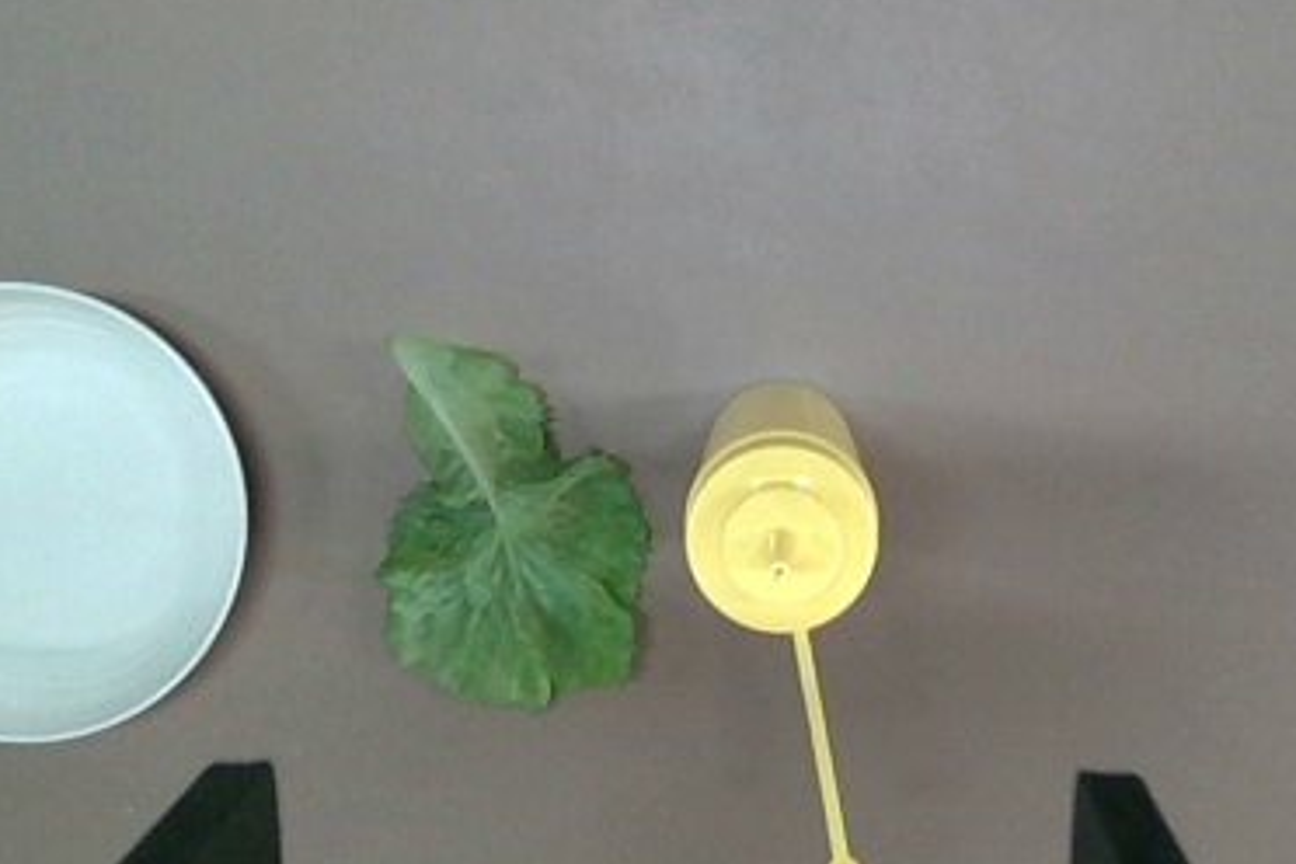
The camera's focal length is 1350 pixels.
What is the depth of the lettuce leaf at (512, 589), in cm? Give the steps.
True span ≈ 14.1 cm
Edge pixels: (505, 704), (525, 377)
Span in the image = √((525 - 505)² + (704 - 377)²) = 328 px
Depth = focal length × true span / span in the image = 1350 × 14.1 / 328 = 58.0 cm
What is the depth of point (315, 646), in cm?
59.6
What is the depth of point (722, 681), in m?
0.596
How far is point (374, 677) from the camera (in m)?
0.597
